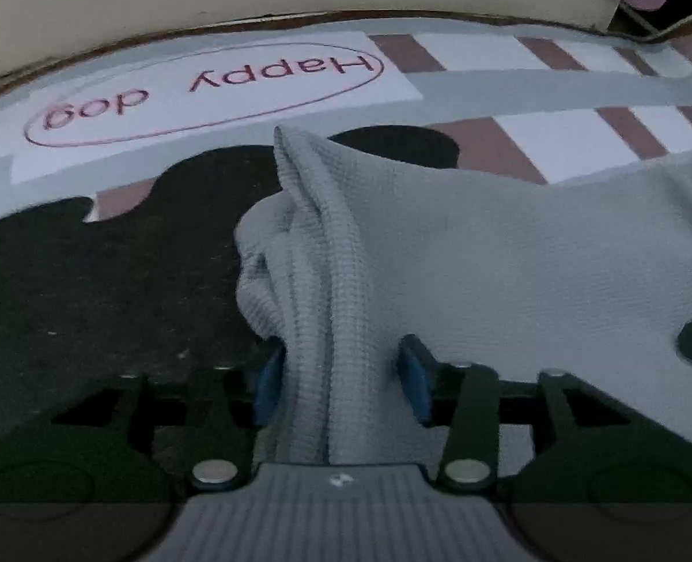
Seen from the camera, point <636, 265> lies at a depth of 0.208 m.
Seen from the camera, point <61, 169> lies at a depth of 0.232 m.
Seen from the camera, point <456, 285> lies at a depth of 0.190 m.
